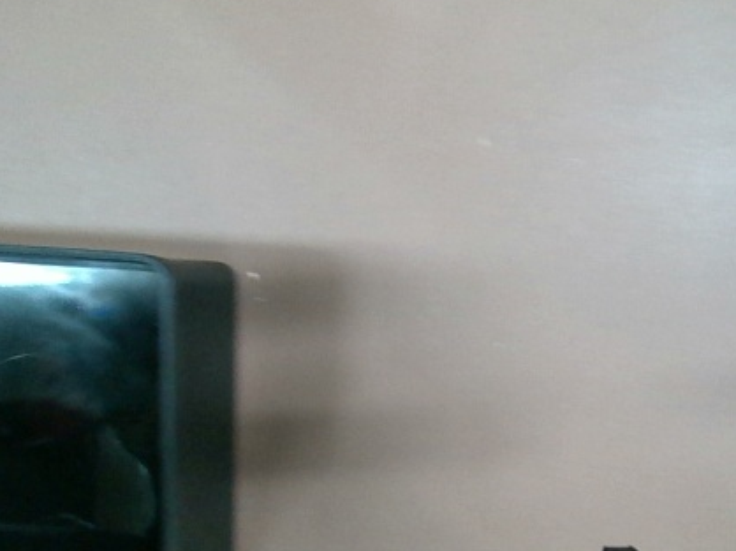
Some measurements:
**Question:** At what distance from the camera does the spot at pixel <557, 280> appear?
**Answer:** The camera is 0.376 m from the spot at pixel <557, 280>.

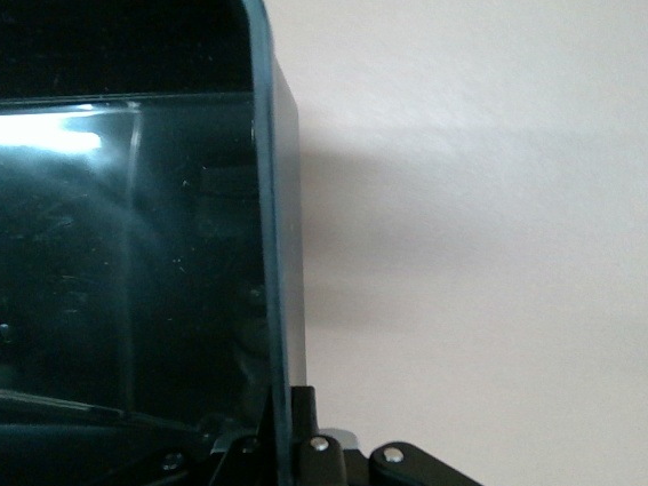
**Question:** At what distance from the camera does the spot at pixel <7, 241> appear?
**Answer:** The camera is 0.214 m from the spot at pixel <7, 241>.

